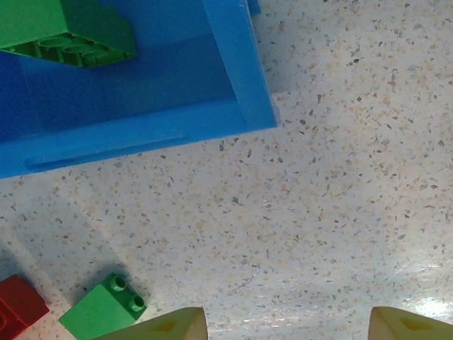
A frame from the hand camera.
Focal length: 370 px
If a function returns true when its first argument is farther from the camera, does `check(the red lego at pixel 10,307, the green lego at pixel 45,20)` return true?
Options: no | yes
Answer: yes
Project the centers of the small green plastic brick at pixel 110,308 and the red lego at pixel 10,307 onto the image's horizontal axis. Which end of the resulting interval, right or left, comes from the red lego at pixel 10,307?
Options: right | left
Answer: left
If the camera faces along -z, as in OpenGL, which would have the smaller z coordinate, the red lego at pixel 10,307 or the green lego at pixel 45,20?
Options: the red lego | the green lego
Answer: the red lego
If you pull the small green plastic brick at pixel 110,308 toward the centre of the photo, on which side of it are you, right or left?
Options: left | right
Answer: right
